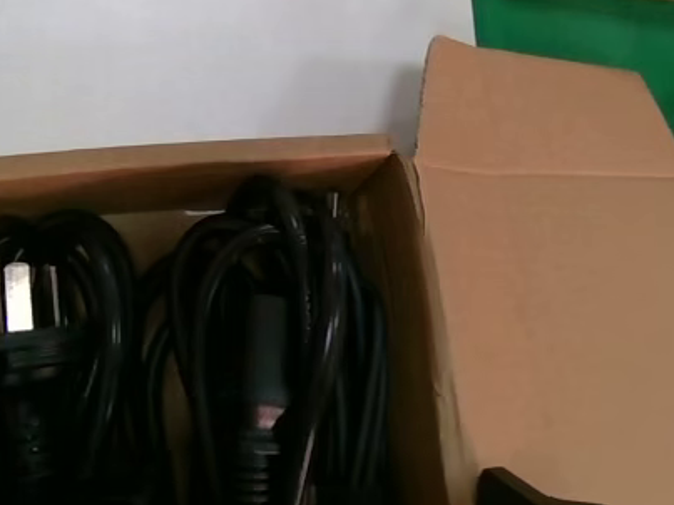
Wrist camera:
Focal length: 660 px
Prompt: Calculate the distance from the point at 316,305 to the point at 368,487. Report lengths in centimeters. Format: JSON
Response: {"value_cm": 5.3}

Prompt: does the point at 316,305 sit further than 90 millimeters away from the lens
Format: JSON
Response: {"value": true}

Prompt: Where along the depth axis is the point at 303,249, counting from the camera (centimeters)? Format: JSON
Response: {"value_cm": 18.2}

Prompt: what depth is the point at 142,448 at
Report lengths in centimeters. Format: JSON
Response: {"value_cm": 19.6}

